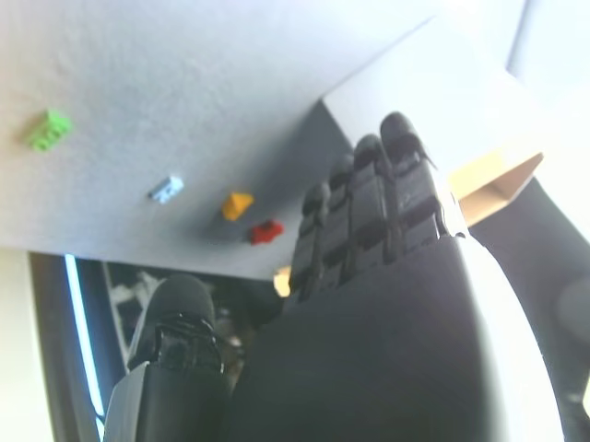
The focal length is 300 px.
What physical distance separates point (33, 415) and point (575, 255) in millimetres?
899

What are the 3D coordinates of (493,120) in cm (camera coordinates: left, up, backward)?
(-14.8, 9.6, -25.1)

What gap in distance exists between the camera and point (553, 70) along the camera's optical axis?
377mm

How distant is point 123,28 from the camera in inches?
7.45

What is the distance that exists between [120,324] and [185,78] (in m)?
0.58

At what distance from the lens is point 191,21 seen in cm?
20.4

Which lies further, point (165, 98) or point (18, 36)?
point (165, 98)

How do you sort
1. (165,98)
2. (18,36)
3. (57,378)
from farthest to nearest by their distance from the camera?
(57,378) > (165,98) > (18,36)

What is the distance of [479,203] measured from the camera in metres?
0.41

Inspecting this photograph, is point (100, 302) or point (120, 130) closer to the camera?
point (120, 130)

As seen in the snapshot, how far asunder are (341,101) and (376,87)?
0.04 meters

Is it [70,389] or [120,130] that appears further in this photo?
[70,389]

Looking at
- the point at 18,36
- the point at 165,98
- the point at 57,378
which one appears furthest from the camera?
the point at 57,378

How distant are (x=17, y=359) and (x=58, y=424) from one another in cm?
11.6

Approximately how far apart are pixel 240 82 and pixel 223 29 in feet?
0.15

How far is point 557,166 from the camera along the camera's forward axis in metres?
0.48

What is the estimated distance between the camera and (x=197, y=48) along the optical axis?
221 millimetres

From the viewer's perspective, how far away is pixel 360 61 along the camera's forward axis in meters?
0.30

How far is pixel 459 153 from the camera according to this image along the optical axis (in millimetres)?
254

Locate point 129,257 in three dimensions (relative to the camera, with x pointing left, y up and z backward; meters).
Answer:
(0.261, -0.031, -0.426)

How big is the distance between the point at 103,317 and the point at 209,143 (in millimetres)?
501

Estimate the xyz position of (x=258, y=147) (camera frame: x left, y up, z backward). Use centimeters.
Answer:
(6.5, 10.0, -34.5)

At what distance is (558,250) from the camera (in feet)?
1.80
